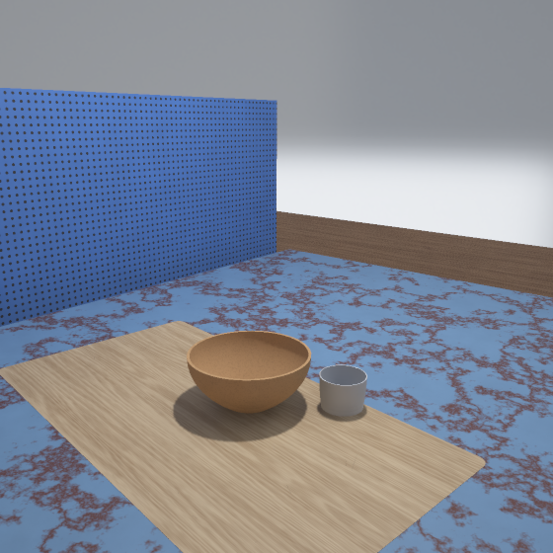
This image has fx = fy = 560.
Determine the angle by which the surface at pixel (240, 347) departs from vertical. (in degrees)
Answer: 21
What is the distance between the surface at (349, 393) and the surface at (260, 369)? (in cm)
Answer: 12.8
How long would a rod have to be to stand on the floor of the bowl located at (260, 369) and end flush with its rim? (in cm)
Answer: 5.4
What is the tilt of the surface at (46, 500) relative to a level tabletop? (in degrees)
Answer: 0
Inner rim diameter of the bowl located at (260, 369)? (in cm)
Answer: 13.3
